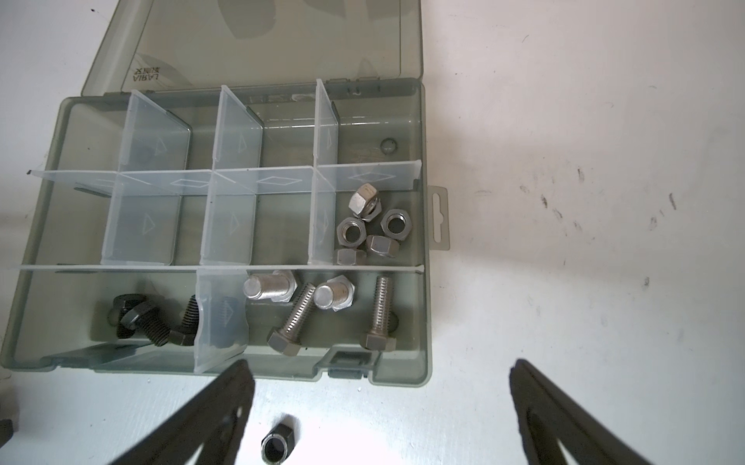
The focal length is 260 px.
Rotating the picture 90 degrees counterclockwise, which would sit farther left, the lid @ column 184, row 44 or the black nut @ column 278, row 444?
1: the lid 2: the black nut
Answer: 1
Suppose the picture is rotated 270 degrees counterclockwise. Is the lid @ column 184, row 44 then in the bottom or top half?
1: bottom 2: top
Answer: 2
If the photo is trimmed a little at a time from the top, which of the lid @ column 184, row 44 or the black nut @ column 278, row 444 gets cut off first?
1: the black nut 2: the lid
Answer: 2
